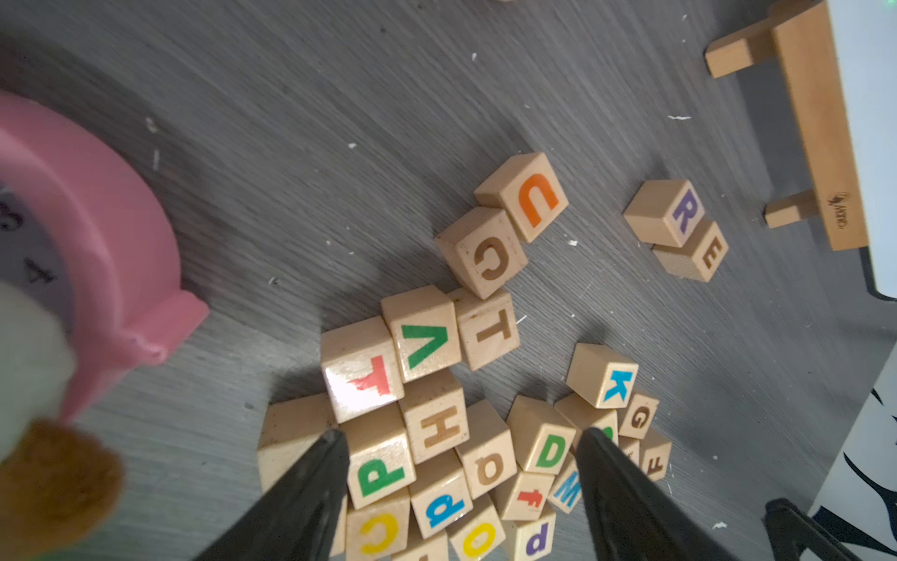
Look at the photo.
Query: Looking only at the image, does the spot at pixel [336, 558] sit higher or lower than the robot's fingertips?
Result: lower
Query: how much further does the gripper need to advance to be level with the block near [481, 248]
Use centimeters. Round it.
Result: 7
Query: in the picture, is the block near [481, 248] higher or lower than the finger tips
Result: higher
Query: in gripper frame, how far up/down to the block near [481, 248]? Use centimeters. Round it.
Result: up 3
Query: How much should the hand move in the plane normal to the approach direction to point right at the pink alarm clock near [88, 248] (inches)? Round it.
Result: left 4 / up 2
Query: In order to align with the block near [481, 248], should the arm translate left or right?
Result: right
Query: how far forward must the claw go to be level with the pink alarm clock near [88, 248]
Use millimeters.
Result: 14
